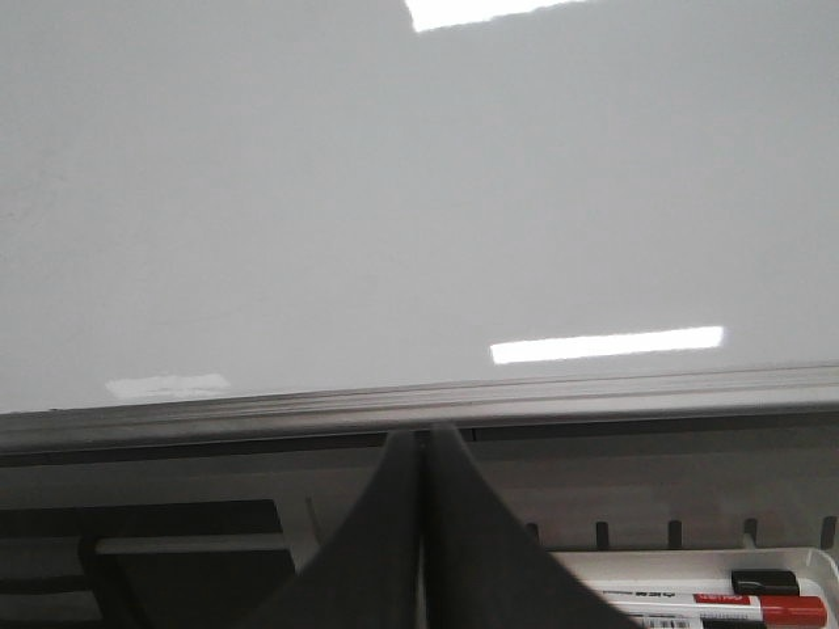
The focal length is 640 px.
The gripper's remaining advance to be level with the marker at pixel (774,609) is 0.166 meters.
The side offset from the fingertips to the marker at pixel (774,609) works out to 0.190 meters right.
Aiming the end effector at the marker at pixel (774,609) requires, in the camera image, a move down.
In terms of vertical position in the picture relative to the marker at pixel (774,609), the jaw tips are further up.
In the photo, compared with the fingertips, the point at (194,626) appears lower.
